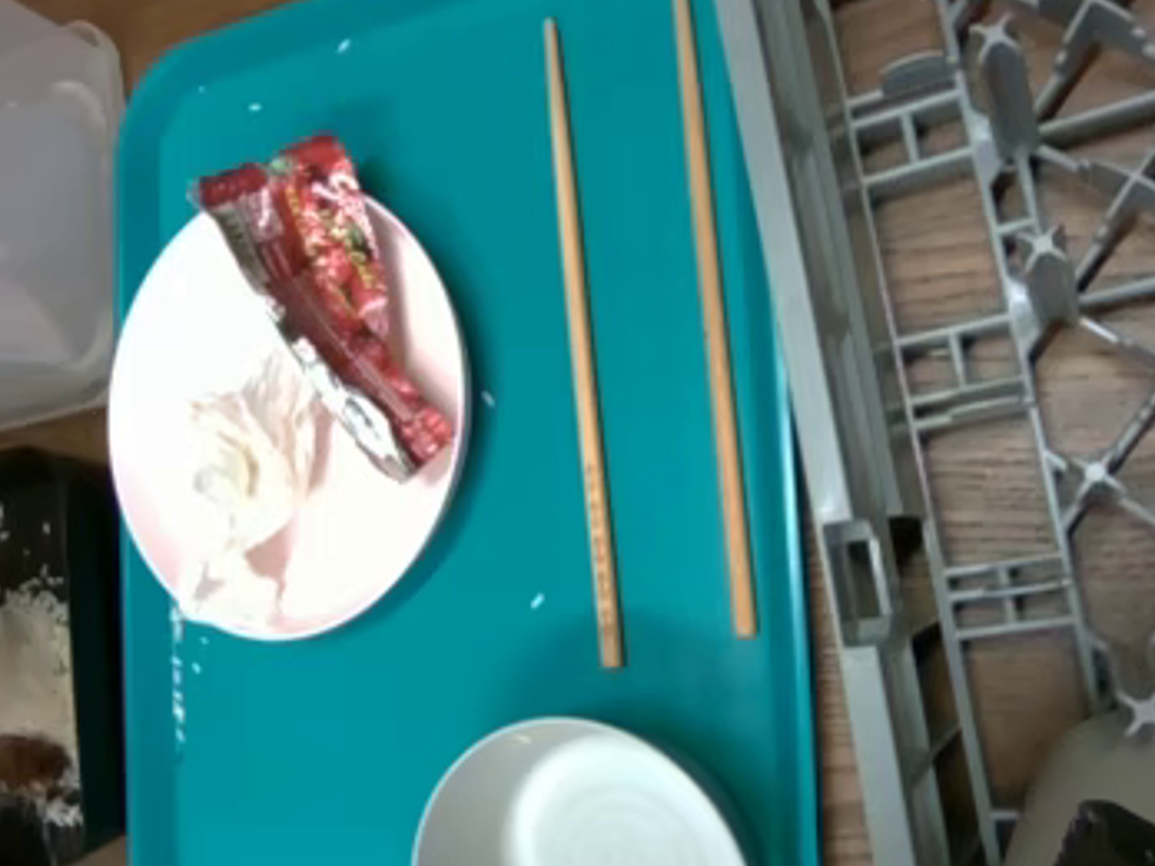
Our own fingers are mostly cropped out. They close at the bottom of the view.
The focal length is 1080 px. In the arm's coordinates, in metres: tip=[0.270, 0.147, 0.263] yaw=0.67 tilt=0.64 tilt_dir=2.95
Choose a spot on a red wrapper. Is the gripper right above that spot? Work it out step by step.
Red wrapper: pixel (287, 207)
Going straight down, the gripper lands at: (876, 646)
Offset right in the image ≈ -0.225 m
Offset up in the image ≈ 0.145 m
Image right, in the arm's axes = (cos(yaw), sin(yaw)) = (cos(0.67), sin(0.67)) = (0.784, 0.621)
Image up, in the arm's axes = (-sin(yaw), cos(yaw)) = (-0.621, 0.784)
Move = offset right * image right + offset up * image up = -0.225 * (0.784, 0.621) + 0.145 * (-0.621, 0.784) = (-0.266, -0.026) m
Target = tip + move = (0.270, 0.147) + (-0.266, -0.026) = (0.004, 0.121) m
Distance to move = sqrt((-0.266)^2 + (-0.026)^2) = 0.267 m
Lined up (within 0.02 m)? 0.267 >= 0.02, so no
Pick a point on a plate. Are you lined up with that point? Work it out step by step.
Plate: pixel (200, 336)
Going straight down, the gripper lands at: (876, 646)
Offset right in the image ≈ -0.301 m
Offset up in the image ≈ 0.106 m
Image right, in the arm's axes = (cos(yaw), sin(yaw)) = (cos(0.67), sin(0.67)) = (0.784, 0.621)
Image up, in the arm's axes = (-sin(yaw), cos(yaw)) = (-0.621, 0.784)
Move = offset right * image right + offset up * image up = -0.301 * (0.784, 0.621) + 0.106 * (-0.621, 0.784) = (-0.302, -0.104) m
Target = tip + move = (0.270, 0.147) + (-0.302, -0.104) = (-0.032, 0.043) m
Distance to move = sqrt((-0.302)^2 + (-0.104)^2) = 0.319 m
Lined up (within 0.02 m)? 0.319 >= 0.02, so no
